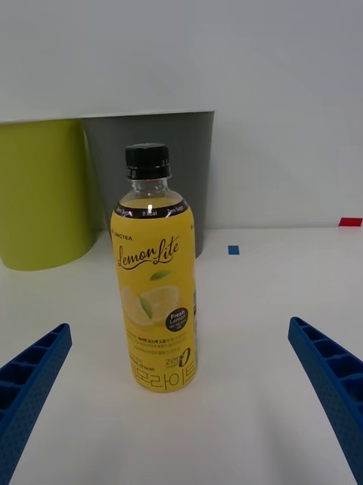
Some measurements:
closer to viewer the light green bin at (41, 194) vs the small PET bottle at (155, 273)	small PET bottle
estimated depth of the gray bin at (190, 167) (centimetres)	41.2
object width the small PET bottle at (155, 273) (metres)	0.058
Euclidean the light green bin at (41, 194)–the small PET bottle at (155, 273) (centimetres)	30.8
